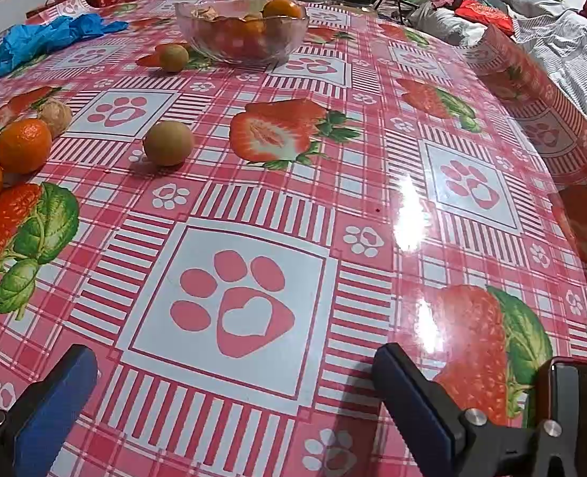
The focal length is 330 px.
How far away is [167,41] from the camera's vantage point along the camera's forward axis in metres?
0.305

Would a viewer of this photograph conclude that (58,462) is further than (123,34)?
No

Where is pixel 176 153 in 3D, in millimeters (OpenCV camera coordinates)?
(-59, -45, 158)

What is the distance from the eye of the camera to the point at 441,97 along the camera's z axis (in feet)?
0.934

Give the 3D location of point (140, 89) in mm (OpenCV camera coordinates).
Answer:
(-118, -123, 224)

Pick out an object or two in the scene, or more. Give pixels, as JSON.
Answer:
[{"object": "glass bowl", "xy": [241, 31]}]

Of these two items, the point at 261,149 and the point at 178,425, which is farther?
the point at 261,149

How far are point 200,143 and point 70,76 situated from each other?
0.205 metres

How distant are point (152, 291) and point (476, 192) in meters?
0.201

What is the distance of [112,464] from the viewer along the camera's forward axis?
0.077 meters

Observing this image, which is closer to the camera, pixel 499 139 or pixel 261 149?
pixel 261 149

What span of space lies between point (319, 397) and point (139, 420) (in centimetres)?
6.3

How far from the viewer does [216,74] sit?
24.9cm

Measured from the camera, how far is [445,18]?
159.3 cm

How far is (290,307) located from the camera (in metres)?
0.126

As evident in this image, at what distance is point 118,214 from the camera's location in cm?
14.3

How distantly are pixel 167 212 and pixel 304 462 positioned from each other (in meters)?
0.123

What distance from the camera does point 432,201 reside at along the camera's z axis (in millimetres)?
180
